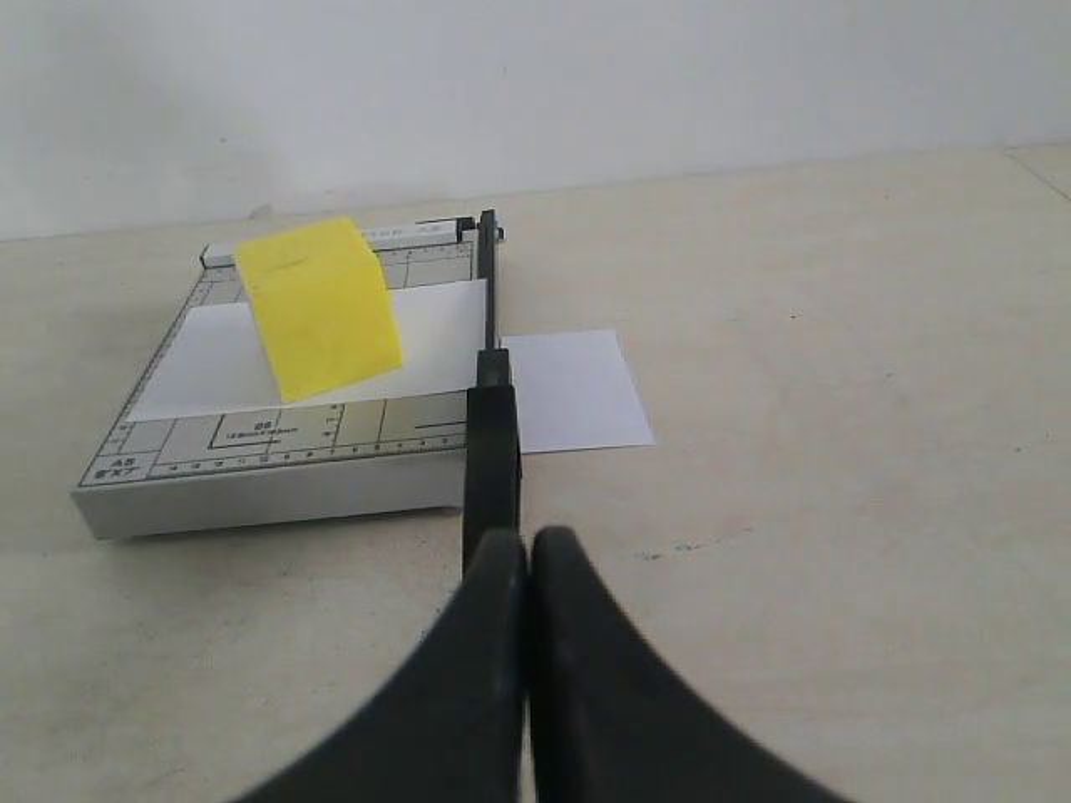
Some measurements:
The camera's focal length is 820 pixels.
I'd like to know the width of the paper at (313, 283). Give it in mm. 60mm
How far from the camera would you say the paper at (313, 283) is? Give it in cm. 37.6cm
